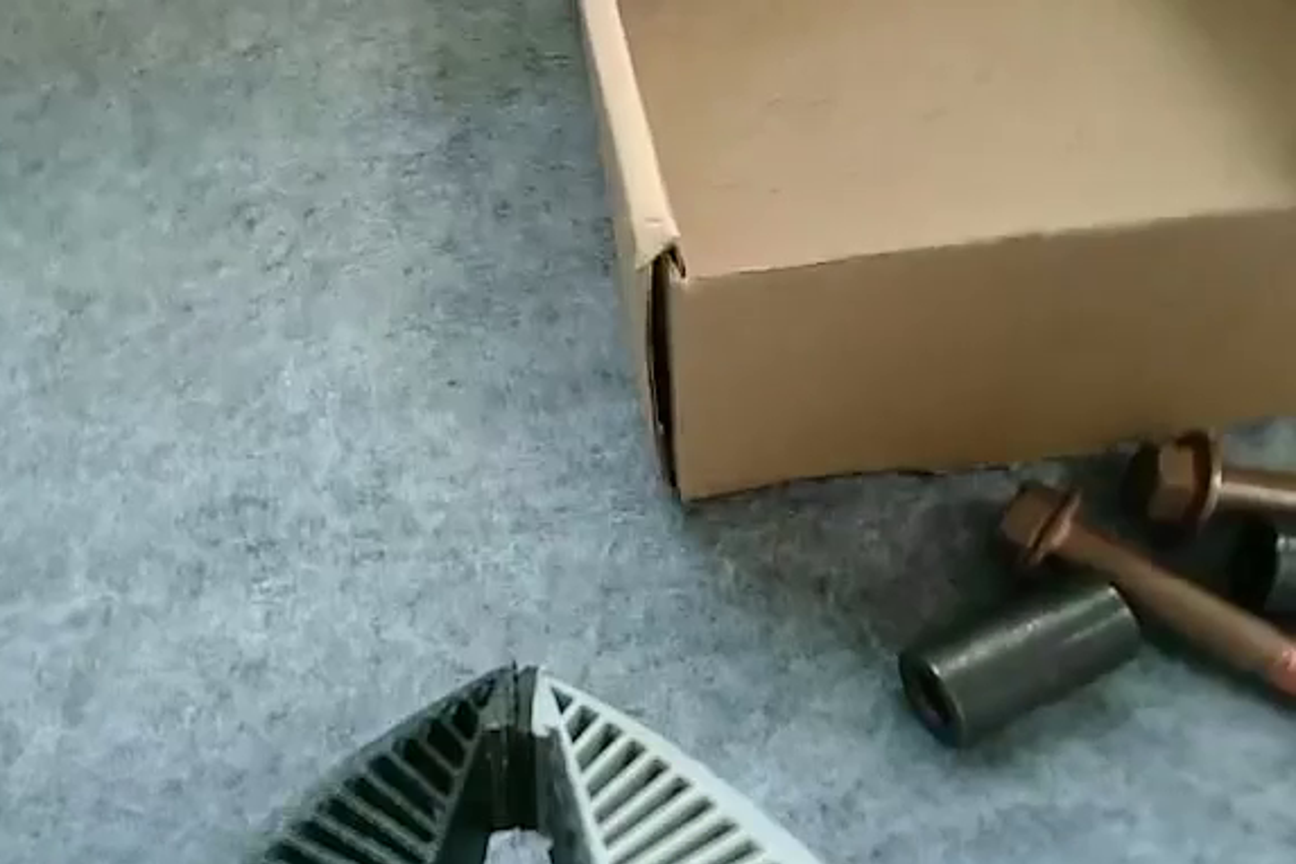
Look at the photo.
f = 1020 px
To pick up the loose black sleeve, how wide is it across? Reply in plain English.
Probably around 0.7 in.
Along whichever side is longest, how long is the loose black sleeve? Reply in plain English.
around 1.4 in
